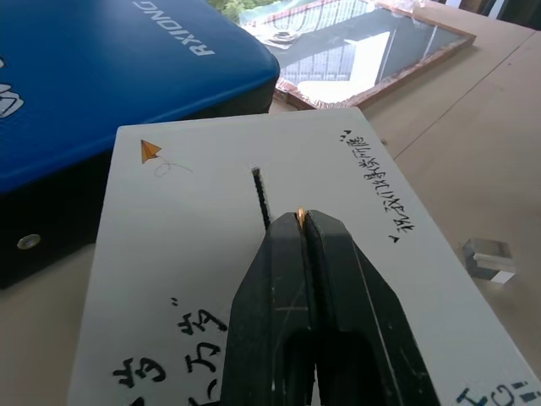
- is the point at [317, 315] behind the gold coin near [300, 215] depth-wise
- No
- What's the z-distance of the point at [330, 314] from the camera?
- 2.4 in
- What's the z-distance of the point at [486, 351] from the camera?
- 3.7 in
- Need the camera-distance difference: the point at [292, 39] minus the point at [340, 200].
- 12.7 in
- Please report the distance between the lens and the point at [180, 213].
- 4.6 in
- Quick check: how far is the gold coin near [300, 215] from the point at [330, 314]?
- 1.7 in
- Tell me the distance from the viewpoint to the point at [124, 129].
- 5.7 in
